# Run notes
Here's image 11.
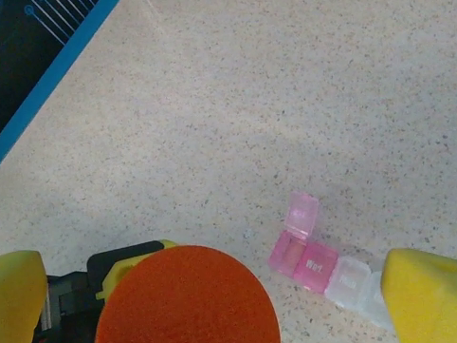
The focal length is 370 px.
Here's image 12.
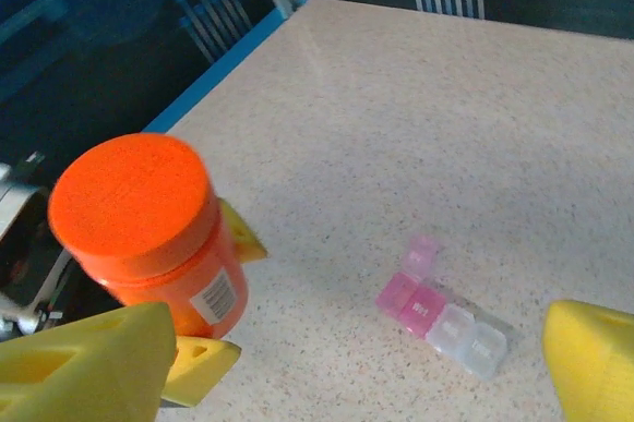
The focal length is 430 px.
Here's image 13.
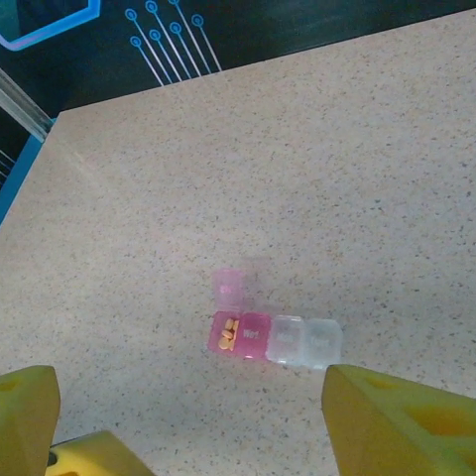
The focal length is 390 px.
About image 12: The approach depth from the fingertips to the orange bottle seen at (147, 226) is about 0.044m.
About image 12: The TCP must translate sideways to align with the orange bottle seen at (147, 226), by 0.066m to the left.
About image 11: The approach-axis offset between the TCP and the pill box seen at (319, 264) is 0.174m.
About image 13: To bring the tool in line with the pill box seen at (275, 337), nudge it right.
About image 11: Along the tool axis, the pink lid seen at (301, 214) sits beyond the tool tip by 0.206m.
